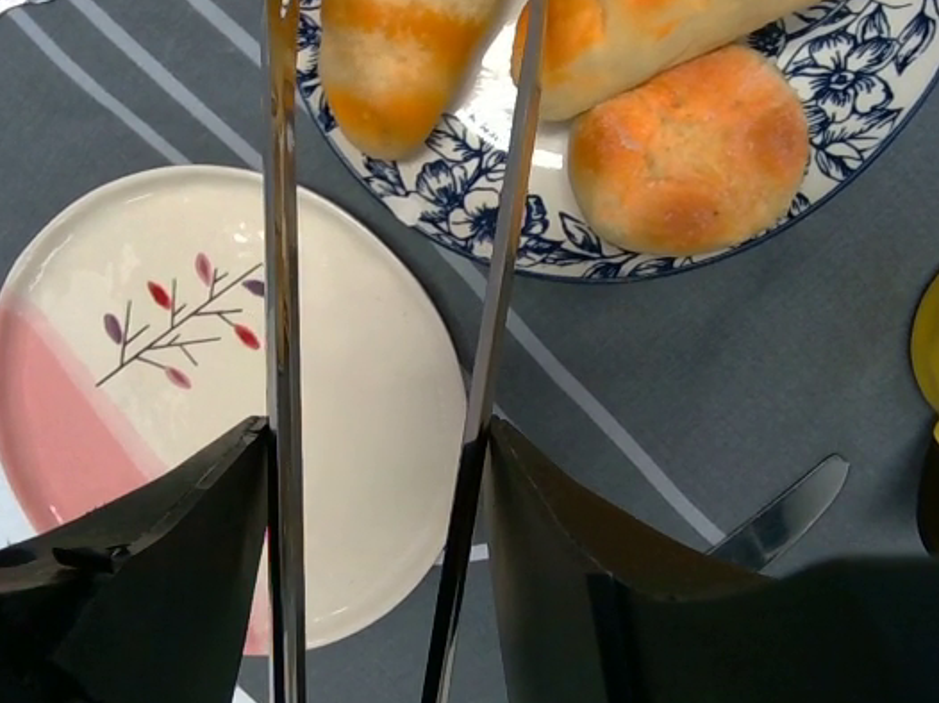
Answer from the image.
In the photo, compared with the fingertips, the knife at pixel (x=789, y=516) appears lower.
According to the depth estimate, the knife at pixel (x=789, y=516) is 26 centimetres from the camera.
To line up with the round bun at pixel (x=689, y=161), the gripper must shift right.
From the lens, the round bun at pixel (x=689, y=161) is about 20 centimetres away.
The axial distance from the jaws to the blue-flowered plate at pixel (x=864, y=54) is 13 centimetres.
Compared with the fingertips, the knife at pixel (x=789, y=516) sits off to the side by 15 centimetres right.
